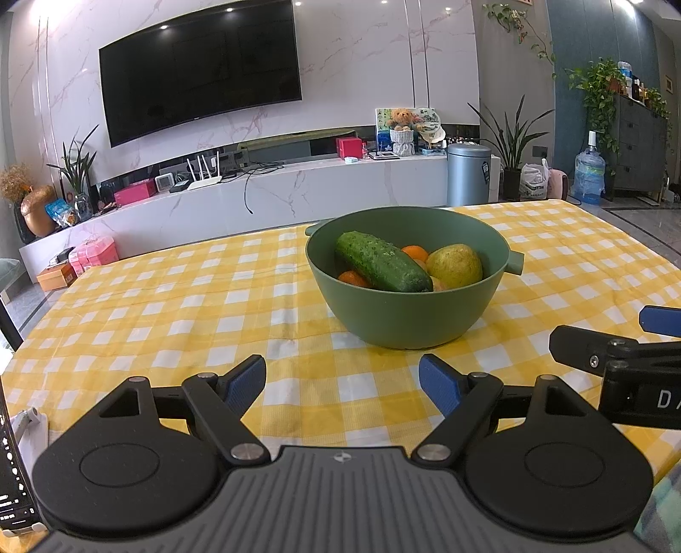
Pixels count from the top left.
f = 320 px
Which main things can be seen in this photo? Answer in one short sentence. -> A bowl of produce on a checked tablecloth, a black gripper, a wall-mounted TV and several potted plants are in view.
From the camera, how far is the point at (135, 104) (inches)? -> 52.8 inches
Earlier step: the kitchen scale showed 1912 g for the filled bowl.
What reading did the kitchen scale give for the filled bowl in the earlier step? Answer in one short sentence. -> The scale read 1912 g for the filled bowl.
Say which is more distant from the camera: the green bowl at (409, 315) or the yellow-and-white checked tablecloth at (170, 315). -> The yellow-and-white checked tablecloth
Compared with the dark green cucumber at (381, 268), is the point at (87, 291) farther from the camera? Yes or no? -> Yes
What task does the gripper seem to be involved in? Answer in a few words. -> Handling produce at a table
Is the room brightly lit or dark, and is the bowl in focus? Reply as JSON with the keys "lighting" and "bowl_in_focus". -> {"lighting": "bright", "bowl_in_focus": true}
